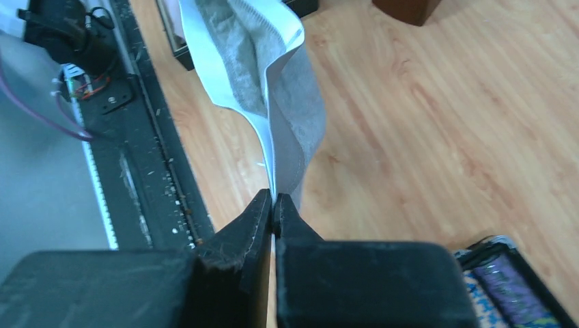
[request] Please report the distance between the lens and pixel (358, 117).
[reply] About 436 millimetres
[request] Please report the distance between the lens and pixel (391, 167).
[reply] About 412 millimetres
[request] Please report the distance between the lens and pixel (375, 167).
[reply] About 416 millimetres
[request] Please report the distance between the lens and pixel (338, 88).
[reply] About 452 millimetres
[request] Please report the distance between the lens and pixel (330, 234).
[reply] About 406 millimetres
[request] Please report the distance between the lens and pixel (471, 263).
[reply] About 332 millimetres
